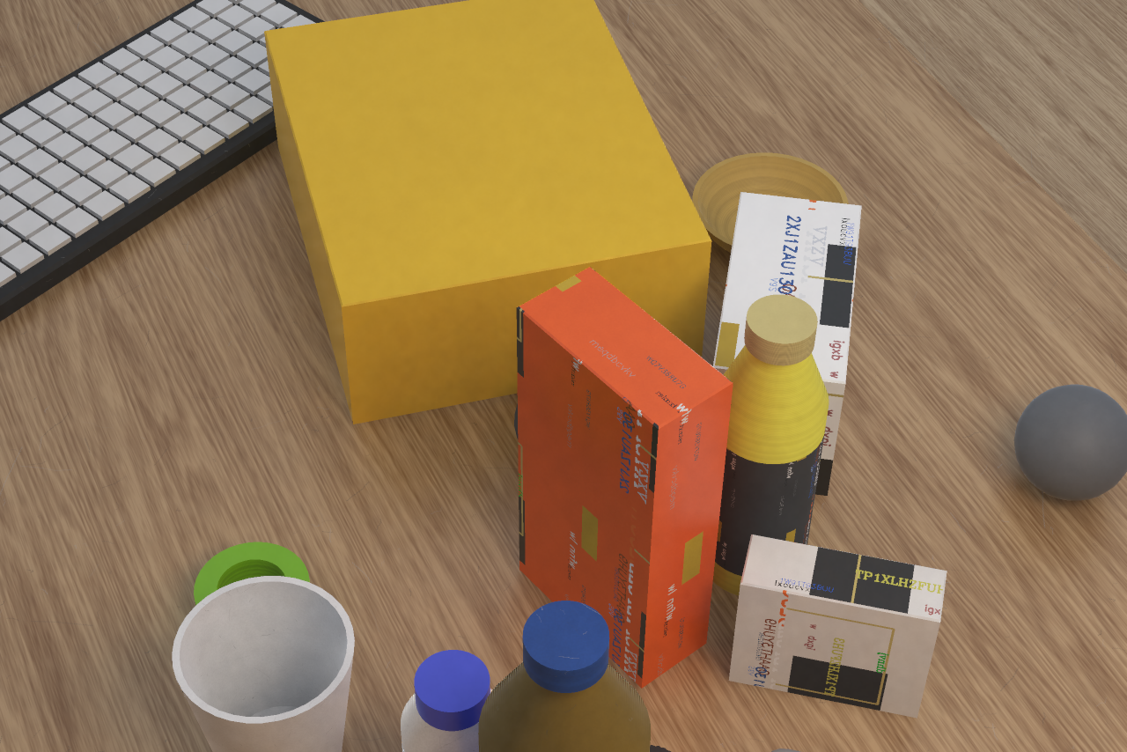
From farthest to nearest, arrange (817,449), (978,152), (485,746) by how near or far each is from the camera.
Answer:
(978,152) → (817,449) → (485,746)

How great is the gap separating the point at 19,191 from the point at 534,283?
0.326m

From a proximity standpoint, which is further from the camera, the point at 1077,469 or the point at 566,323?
the point at 1077,469

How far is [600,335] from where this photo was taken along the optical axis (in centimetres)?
78.9

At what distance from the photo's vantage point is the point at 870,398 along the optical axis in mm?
1007

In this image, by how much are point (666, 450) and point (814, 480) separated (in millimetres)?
130

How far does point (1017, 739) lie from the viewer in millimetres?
862

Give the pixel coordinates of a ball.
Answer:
(1072, 442)

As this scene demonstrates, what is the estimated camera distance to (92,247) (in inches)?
42.01

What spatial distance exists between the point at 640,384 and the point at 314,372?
29.4 centimetres

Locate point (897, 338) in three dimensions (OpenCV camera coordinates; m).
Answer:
(0.179, -0.020, 1.038)

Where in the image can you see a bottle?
[771,434]

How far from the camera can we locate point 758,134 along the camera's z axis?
1.159 m

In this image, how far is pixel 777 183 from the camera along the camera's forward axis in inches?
43.65

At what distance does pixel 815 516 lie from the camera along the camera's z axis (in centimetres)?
95.1

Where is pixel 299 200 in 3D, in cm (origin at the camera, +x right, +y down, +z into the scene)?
(-14.4, -9.6, 106.0)

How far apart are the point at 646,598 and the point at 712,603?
0.294 feet

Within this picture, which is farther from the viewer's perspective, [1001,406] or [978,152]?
[978,152]

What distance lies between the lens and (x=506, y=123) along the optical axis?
102.9 cm
